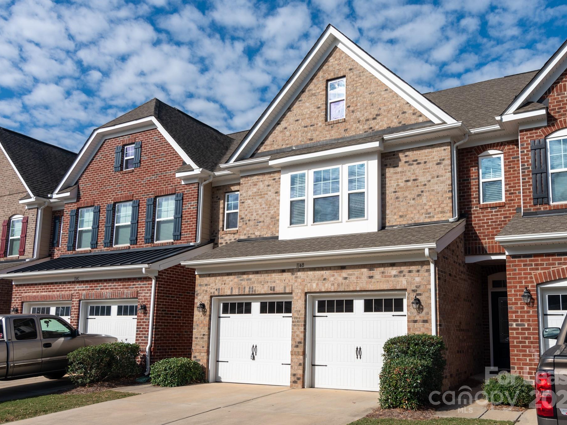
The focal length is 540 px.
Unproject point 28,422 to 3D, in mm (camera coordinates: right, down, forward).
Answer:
(-5142, 4228, 10978)

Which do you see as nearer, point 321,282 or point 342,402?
point 342,402

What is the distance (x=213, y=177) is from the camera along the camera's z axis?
19.3m

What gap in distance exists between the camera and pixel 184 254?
17703 mm

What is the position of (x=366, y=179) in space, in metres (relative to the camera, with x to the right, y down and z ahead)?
(2.35, -0.93, 15.46)

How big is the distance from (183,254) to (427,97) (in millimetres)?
8955

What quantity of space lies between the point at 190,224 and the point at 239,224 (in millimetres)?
2120

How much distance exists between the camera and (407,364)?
10.7 metres

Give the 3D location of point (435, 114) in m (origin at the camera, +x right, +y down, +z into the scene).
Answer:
(4.19, -2.68, 14.92)

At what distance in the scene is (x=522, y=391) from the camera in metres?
10.4

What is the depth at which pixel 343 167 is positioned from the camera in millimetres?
15867

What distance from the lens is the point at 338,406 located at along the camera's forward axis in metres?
11.3

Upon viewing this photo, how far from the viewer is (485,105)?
1667 cm

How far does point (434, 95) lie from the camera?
64.7 ft

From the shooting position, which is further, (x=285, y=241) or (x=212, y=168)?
(x=212, y=168)

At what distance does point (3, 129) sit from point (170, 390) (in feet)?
61.7

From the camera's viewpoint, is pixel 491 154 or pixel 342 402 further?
pixel 491 154

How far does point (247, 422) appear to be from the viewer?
33.5ft

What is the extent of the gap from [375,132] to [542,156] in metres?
4.55

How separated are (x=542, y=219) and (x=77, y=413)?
11411 millimetres

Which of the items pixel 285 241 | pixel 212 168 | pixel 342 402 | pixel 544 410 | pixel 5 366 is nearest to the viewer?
pixel 544 410

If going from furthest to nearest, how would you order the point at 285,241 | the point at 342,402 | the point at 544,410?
the point at 285,241 → the point at 342,402 → the point at 544,410

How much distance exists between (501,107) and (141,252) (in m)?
12.7
